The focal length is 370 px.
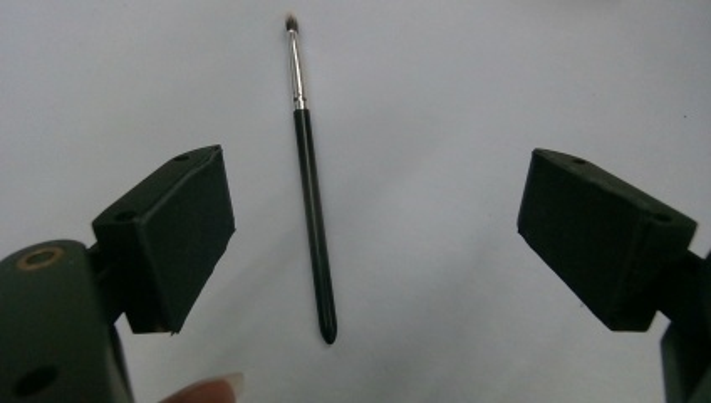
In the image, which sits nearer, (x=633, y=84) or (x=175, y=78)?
(x=175, y=78)

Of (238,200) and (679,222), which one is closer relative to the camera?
(679,222)

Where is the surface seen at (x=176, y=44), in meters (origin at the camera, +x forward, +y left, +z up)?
(0.173, 0.086, 0.075)

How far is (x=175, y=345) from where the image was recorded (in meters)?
0.147

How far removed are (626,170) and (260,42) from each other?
19.2cm

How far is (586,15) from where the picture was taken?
197 mm

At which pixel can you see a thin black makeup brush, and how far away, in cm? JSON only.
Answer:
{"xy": [314, 209], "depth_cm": 16.1}

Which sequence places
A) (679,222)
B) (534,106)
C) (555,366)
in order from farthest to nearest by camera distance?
(534,106) → (555,366) → (679,222)

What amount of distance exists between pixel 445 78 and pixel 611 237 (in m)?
0.128

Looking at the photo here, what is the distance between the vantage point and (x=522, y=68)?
187mm

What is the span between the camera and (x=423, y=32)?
0.609ft

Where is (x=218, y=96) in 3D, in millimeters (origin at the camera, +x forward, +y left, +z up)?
(170, 64, 49)

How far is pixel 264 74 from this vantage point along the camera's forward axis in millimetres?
174

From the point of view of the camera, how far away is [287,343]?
5.94 inches

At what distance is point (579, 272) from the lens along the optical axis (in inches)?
3.24

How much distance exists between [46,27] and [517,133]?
23.0 cm

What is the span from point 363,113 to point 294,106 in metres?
0.033

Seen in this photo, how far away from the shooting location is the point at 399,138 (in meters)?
0.173
